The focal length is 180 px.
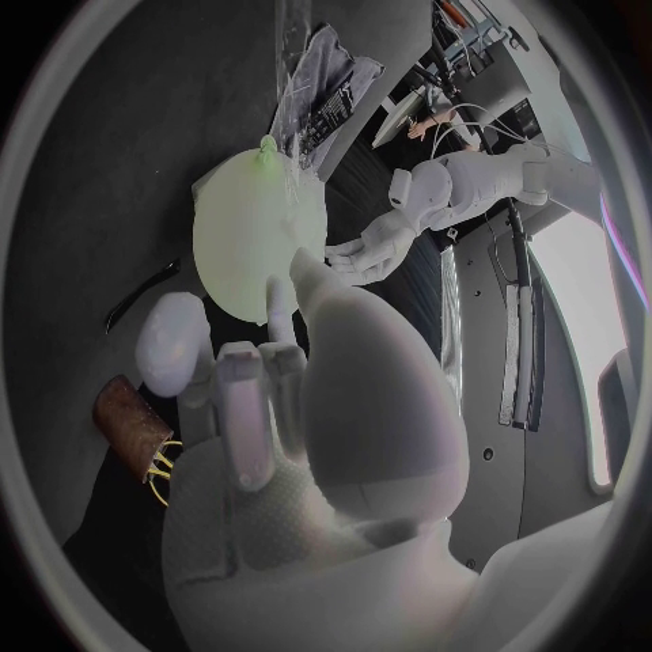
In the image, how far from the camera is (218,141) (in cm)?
13.6

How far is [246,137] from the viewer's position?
0.542 ft

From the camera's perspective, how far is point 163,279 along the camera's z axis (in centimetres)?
18.4

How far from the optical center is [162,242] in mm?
153

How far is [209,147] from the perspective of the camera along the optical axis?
132mm

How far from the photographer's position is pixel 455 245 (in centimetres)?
182.6

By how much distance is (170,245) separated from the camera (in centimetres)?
16.8

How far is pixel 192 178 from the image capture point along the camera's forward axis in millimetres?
139
